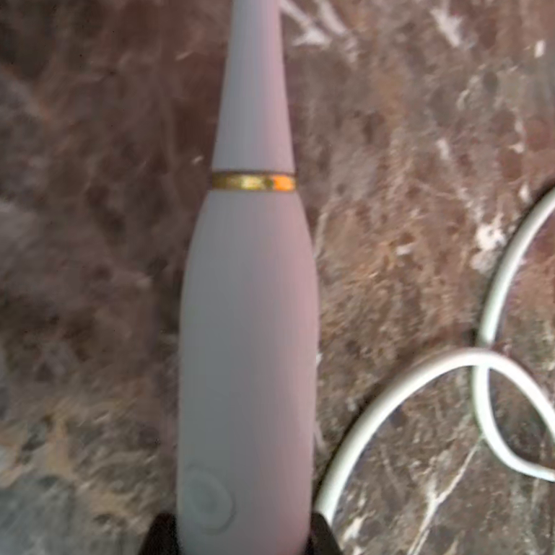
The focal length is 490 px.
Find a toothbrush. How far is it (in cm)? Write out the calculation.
Location: (269, 500)
Edges: (186, 275), (316, 278)
Size in pixels = √((316 − 186)² + (278 − 275)²) = 130 px
Real size ≈ 2.0 cm
Depth = focal length × real size / size in pixels = 490 × 2.0 / 130 = 7.5 cm
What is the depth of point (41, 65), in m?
0.102
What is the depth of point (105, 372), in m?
0.121
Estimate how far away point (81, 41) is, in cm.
10.5
